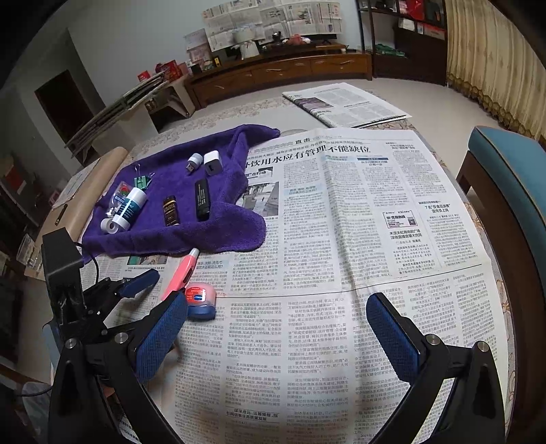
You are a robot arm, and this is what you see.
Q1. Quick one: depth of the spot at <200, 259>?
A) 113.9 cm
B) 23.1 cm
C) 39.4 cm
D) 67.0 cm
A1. B

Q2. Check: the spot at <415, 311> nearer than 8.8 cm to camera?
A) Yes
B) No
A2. B

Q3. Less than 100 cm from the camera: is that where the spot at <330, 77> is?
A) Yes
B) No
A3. B

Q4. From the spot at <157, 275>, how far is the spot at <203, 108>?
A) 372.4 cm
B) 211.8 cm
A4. B

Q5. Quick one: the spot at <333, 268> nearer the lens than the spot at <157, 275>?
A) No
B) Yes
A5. B

